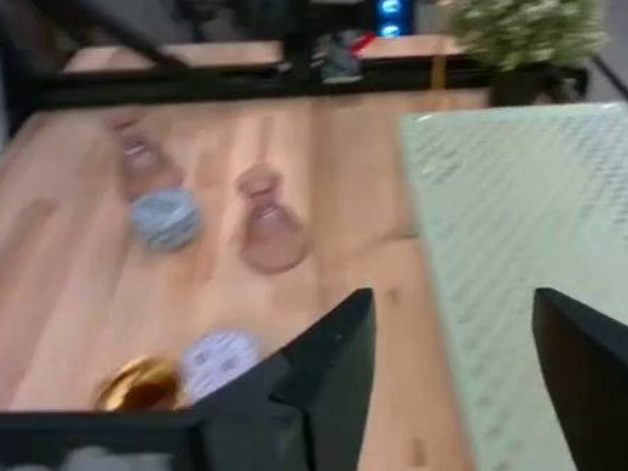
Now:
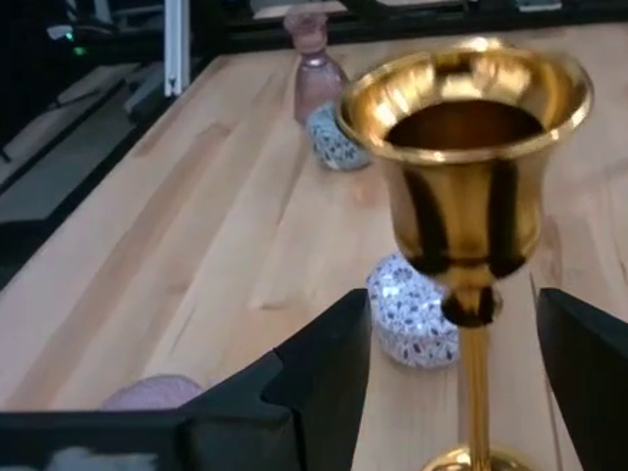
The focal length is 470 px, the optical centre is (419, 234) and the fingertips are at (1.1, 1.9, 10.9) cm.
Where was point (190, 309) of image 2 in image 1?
[27, 394]
